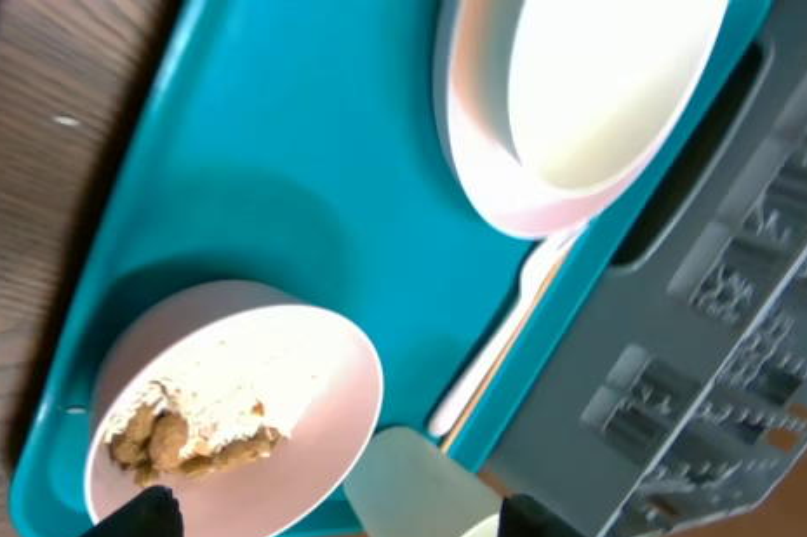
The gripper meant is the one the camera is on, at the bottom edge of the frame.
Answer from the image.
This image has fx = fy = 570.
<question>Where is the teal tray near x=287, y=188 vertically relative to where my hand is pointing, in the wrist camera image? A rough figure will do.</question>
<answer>2 centimeters up</answer>
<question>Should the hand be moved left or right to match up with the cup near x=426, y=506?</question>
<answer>right</answer>
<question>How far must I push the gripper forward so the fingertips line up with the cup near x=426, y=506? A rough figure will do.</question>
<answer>14 centimeters</answer>
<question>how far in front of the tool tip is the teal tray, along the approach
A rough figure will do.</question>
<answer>15 centimeters</answer>
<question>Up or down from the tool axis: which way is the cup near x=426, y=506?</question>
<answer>down</answer>
